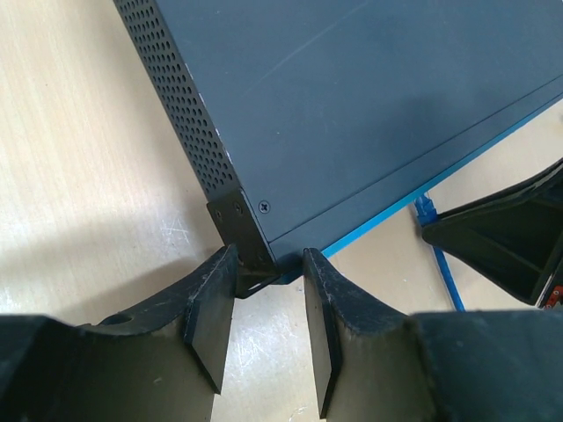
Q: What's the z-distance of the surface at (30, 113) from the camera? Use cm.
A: 14.1
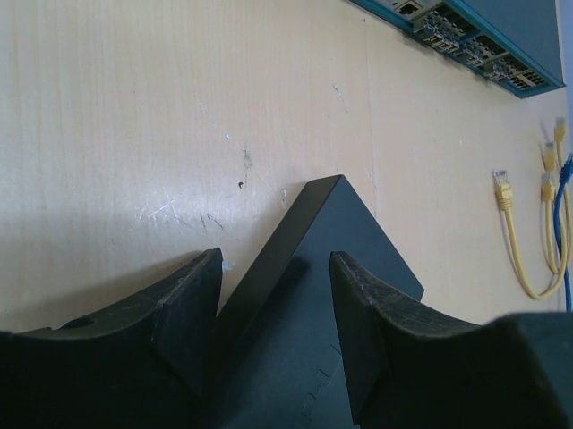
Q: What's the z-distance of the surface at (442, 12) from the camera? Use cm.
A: 25.1
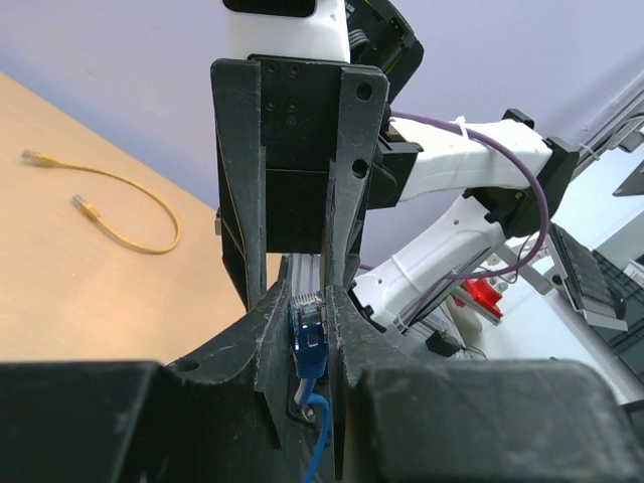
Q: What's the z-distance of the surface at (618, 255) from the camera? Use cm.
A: 235.2
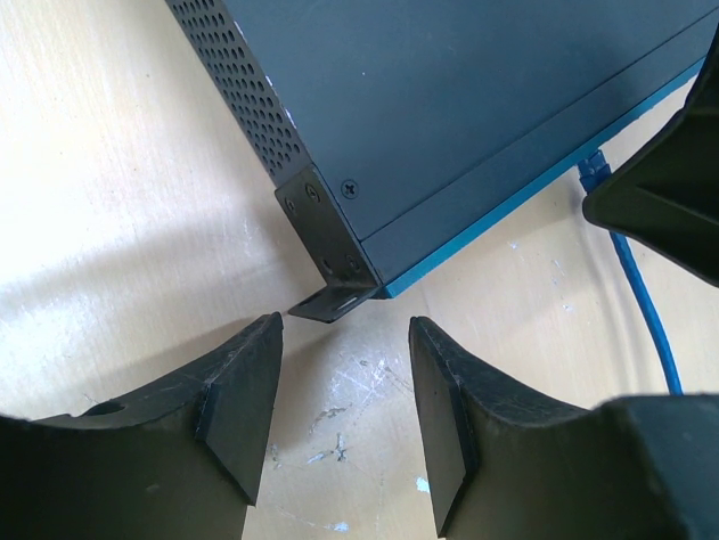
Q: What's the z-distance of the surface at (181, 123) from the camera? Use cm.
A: 14.9
